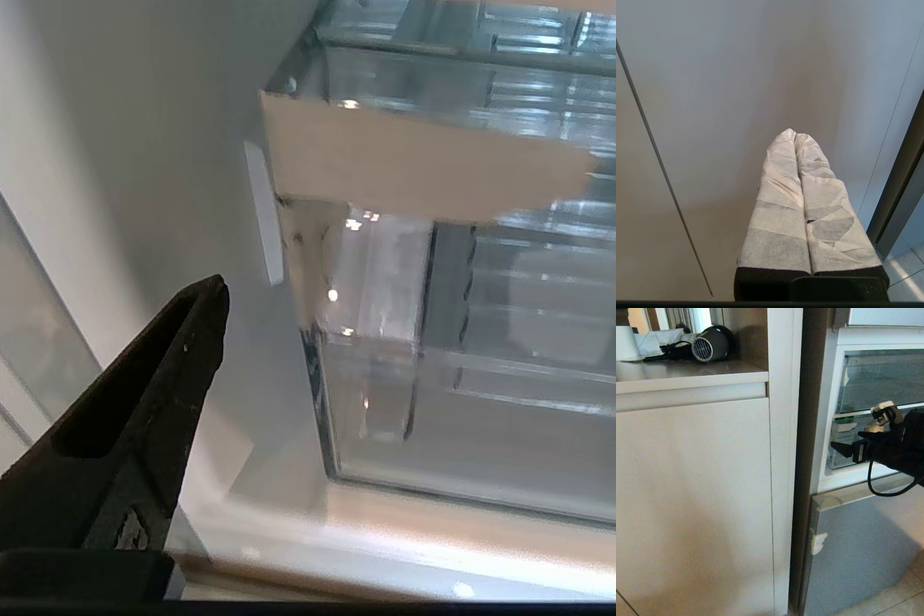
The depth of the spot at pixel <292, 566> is 8.1 inches.
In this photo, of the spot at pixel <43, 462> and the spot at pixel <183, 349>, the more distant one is the spot at pixel <183, 349>.
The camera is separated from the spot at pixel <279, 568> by 8.3 inches.
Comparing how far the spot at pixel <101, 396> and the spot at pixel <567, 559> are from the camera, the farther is the spot at pixel <567, 559>.
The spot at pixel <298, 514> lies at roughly 7.5 inches from the camera.
